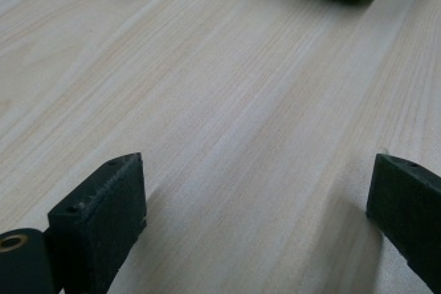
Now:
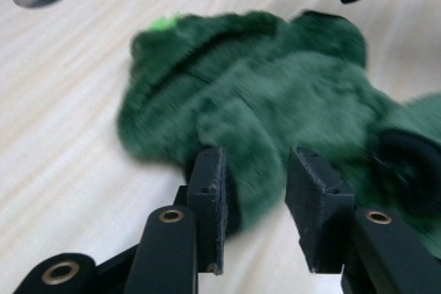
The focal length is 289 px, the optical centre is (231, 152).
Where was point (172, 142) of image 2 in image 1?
out of view
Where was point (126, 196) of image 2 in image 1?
out of view
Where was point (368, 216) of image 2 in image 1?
on the gripper
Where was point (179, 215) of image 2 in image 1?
on the gripper
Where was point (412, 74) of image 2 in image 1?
out of view
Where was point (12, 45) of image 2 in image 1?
out of view
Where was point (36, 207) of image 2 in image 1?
out of view
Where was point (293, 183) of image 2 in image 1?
on the gripper
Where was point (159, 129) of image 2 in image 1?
out of view
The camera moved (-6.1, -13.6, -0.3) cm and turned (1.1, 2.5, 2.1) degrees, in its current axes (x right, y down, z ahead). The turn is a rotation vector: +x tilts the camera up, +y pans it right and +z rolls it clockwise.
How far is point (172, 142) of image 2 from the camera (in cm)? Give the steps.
In image 1: out of view, so can't triangulate
Estimated depth ≈ 18.1 cm
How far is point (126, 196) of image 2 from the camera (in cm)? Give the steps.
In image 1: out of view, so can't triangulate
Estimated depth ≈ 17.7 cm
